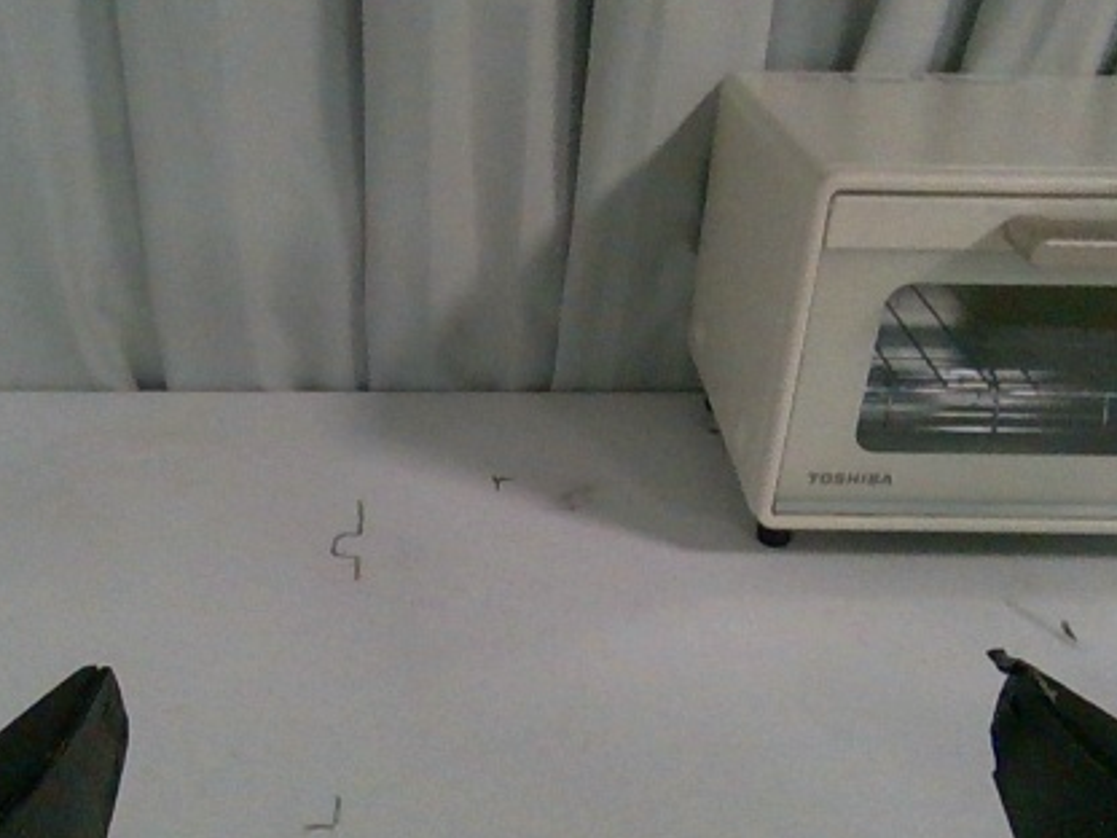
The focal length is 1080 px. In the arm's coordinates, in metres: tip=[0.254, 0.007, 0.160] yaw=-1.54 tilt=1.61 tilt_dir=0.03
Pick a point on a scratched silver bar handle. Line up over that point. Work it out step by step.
Scratched silver bar handle: at (1059, 245)
Spot straight below the gripper: below the image
Error right in the image ≈ 0.236 m
Error up in the image ≈ 0.327 m
Image right, in the arm's axes = (cos(yaw), sin(yaw)) = (cos(-1.54), sin(-1.54)) = (0.031, -1.000)
Image up, in the arm's axes = (-sin(yaw), cos(yaw)) = (1.000, 0.031)
Move = error right × image right + error up × image up = 0.236 × (0.031, -1.000) + 0.327 × (1.000, 0.031) = (0.334, -0.226) m
Target = tip + move = (0.254, 0.007) + (0.334, -0.226) = (0.588, -0.219) m
Length of the move = √(0.334² + (-0.226)²) = 0.403 m
Lined up already (within 0.02 m)? 0.403 ≥ 0.02, so no
